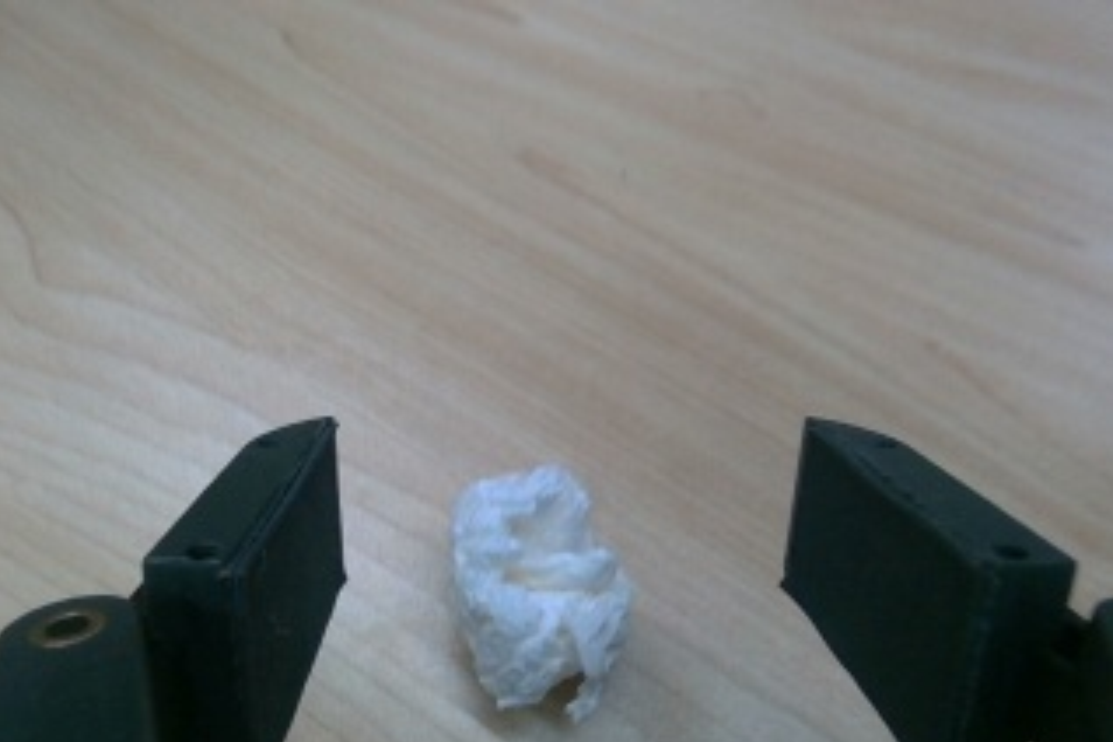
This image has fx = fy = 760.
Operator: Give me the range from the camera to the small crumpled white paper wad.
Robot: 12.7 cm.
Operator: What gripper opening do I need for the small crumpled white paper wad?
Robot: 3.1 cm.
